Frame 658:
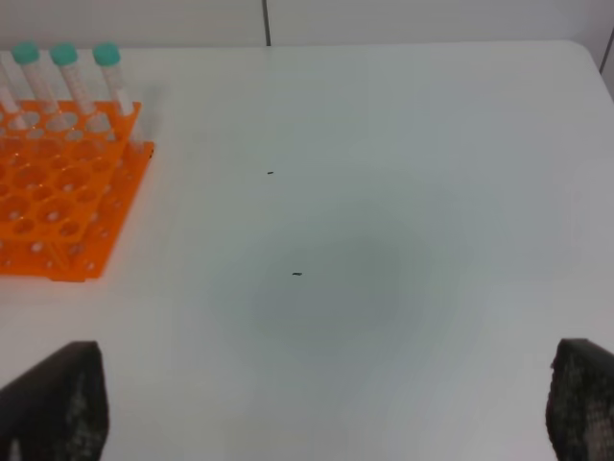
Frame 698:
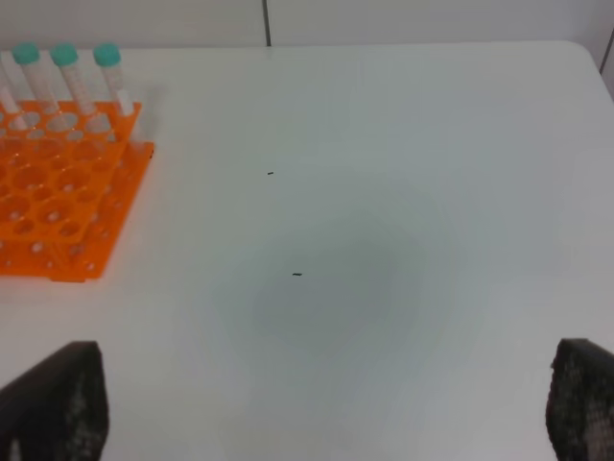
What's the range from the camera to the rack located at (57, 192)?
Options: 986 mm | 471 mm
471 mm
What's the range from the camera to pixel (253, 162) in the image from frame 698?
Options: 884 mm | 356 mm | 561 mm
561 mm
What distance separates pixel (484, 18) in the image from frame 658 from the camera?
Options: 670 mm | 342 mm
670 mm
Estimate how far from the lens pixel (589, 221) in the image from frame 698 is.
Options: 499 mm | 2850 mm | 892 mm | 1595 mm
499 mm
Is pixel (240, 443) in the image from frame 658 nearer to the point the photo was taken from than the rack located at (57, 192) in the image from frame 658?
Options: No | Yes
Yes
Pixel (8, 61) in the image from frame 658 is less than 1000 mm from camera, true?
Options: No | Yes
Yes
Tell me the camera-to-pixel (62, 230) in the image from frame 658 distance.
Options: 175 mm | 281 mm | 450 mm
450 mm
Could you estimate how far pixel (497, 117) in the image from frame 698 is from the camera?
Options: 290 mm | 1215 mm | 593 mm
593 mm
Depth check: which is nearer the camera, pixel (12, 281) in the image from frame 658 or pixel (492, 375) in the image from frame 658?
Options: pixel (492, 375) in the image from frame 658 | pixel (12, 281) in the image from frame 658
pixel (492, 375) in the image from frame 658
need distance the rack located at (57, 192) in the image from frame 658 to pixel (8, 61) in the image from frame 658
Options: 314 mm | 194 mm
314 mm
